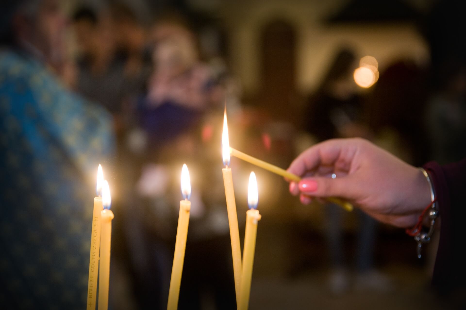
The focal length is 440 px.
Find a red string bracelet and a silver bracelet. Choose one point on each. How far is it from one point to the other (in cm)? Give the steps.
Red string bracelet: pixel (419, 223), depth ≈ 34.0 cm
Silver bracelet: pixel (432, 216), depth ≈ 33.7 cm
Difference in the image plane ≈ 1.0 cm
Depth difference = 34.0 - 33.7 = 0.3 cm
Straight-line distance = sqrt(difference in the image plane^2 + depth difference^2) = sqrt(1.0^2 + 0.3^2) = 1.0 cm
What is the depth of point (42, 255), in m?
0.497
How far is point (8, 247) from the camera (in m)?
0.496
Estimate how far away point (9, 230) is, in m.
0.496
